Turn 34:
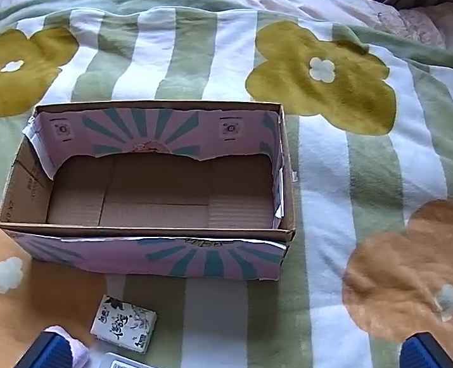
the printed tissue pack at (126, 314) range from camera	0.386 m
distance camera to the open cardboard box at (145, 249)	0.381 m
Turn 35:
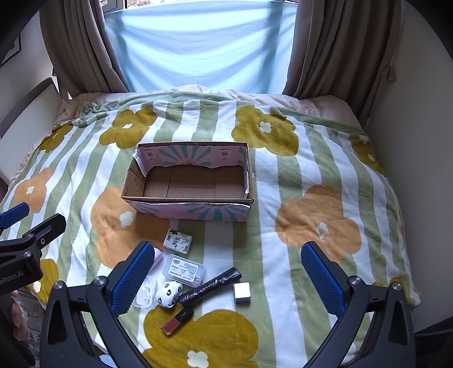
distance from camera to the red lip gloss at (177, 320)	0.278 m
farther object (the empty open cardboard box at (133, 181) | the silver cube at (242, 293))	The empty open cardboard box
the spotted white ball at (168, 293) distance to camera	0.302 m
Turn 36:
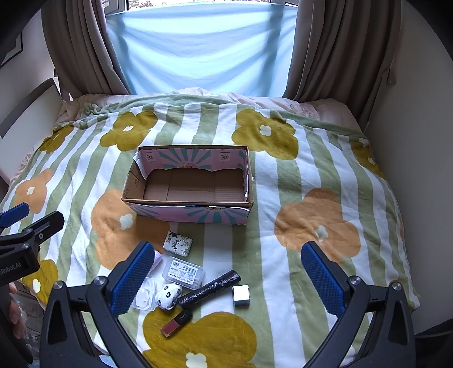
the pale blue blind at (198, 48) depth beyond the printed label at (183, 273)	0.369 m
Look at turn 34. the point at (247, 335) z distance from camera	0.399 m
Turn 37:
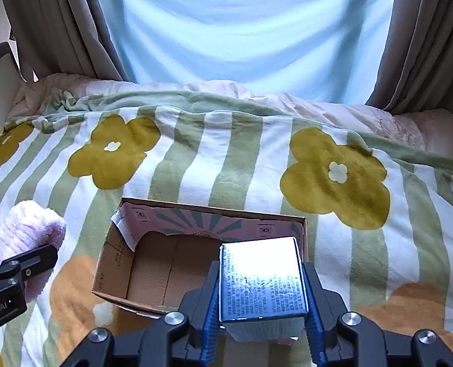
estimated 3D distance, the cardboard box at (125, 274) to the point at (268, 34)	0.865 m
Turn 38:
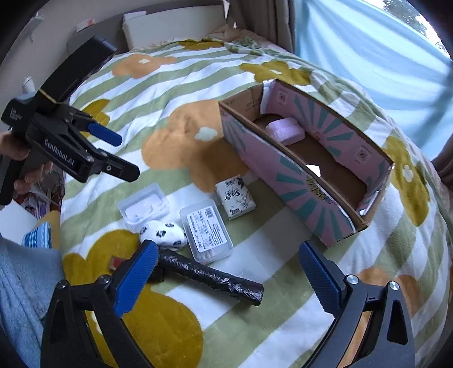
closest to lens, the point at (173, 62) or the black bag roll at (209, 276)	The black bag roll at (209, 276)
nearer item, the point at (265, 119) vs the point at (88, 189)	The point at (88, 189)
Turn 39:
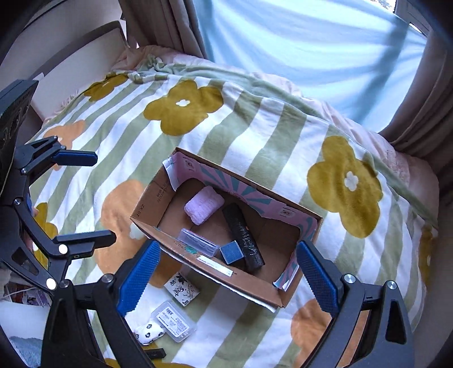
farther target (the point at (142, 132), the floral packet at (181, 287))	The point at (142, 132)
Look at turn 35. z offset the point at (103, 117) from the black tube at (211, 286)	0.322 m
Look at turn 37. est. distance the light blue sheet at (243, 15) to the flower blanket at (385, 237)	0.830 m
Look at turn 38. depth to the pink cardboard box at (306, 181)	0.214 m
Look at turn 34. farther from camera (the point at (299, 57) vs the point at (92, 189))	The point at (299, 57)
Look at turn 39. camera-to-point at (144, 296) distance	0.306 m
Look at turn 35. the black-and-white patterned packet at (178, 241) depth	0.392 m
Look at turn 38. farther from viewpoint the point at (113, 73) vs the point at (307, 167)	The point at (113, 73)
